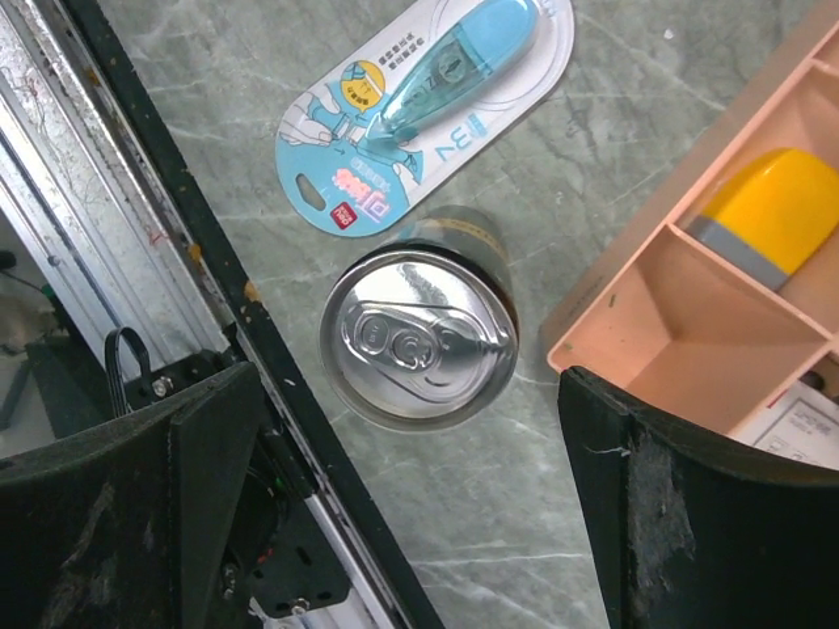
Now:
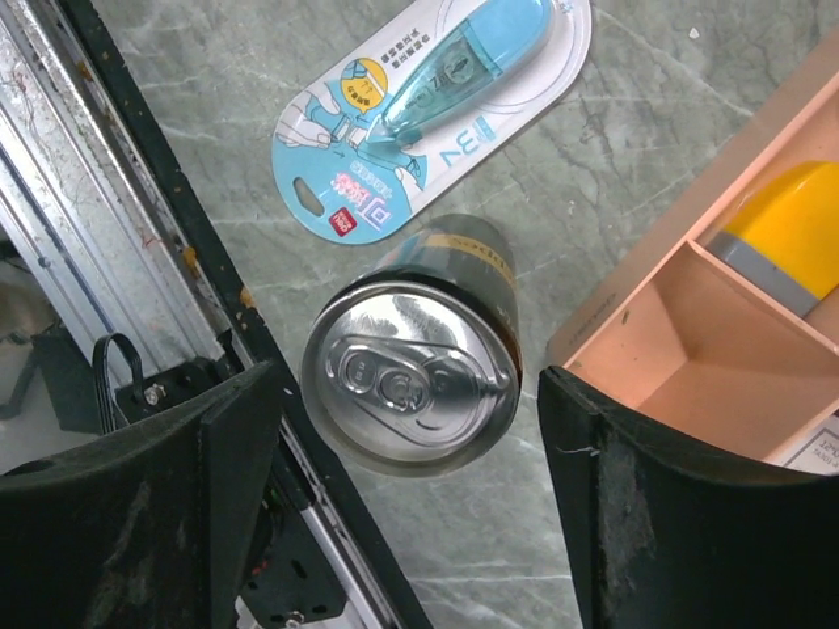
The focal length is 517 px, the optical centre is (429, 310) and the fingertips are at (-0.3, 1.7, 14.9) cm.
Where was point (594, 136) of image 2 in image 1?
[579, 131]
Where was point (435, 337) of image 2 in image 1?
[441, 300]
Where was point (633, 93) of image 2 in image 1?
[614, 90]
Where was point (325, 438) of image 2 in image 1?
[341, 403]
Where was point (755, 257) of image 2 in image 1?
[729, 237]
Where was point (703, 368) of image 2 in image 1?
[686, 348]
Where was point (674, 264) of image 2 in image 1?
[656, 247]
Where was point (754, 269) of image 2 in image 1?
[729, 248]
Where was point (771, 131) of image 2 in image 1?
[740, 123]
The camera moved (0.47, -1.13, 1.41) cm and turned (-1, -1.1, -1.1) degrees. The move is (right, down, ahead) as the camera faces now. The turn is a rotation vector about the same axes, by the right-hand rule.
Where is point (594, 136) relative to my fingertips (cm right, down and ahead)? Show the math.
Match in image 1: (579, 131)
Lens distortion: small
Without the rotation = (579, 131) rotated by (1, 1.1, 1.1) degrees = (594, 123)
Shift in y = 123 - 136 = -13 px
Pixels from centre = 123 - 310 = -187 px
Depth = (focal length * move down - pixels from centre * move ahead) / shift = (517 * (-1.13) - (-187) * 1.41) / (-13) = (-584.21 - (-263.67)) / (-13) = -320.54 / (-13) = 24.7 cm
Right of the camera = (x - centre x) * depth / focal length = (594 - 429) * 24.7 / 517 = 7.9 cm
Down from the camera = (y - centre y) * depth / focal length = (136 - 310) * 24.7 / 517 = -8.3 cm
Offset = (right, down, depth) - fingertips = (7.9, -8.3, 24.7) - (-0.3, 1.7, 14.9) = (8.2, -10.0, 9.8) cm
Between the fingers? no
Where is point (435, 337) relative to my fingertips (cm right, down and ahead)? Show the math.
Match in image 1: (441, 300)
Lens distortion: small
Without the rotation = (441, 300) rotated by (1, 1.1, 1.1) degrees = (451, 291)
Shift in y = 291 - 337 = -46 px
Pixels from centre = 291 - 310 = -19 px
Depth = (focal length * move down - pixels from centre * move ahead) / shift = (517 * (-1.13) - (-19) * 1.41) / (-46) = (-584.21 - (-26.79)) / (-46) = -557.42 / (-46) = 12.1 cm
Right of the camera = (x - centre x) * depth / focal length = (435 - 429) * 12.1 / 517 = 0.1 cm
Down from the camera = (y - centre y) * depth / focal length = (337 - 310) * 12.1 / 517 = 0.6 cm
Offset = (right, down, depth) - fingertips = (0.1, 0.6, 12.1) - (-0.3, 1.7, 14.9) = (0.4, -1.1, -2.8) cm
Between the fingers? no
